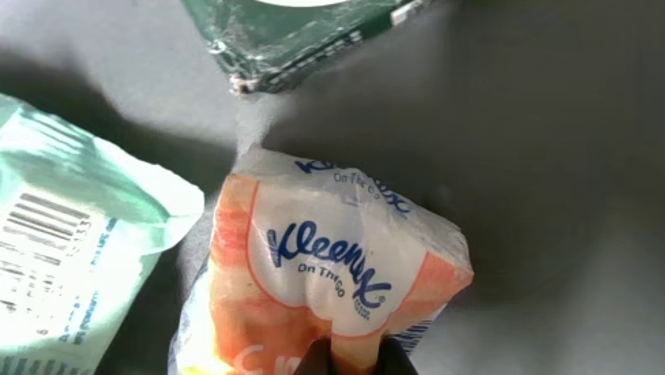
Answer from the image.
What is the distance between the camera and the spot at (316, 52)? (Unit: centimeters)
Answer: approximately 8 cm
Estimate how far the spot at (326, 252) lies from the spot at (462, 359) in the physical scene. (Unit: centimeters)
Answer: approximately 6 cm
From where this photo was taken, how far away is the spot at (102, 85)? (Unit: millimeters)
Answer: approximately 105 mm
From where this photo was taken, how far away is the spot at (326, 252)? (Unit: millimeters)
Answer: approximately 77 mm
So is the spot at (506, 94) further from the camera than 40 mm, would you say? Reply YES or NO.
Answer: YES
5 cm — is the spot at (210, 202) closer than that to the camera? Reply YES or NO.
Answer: NO
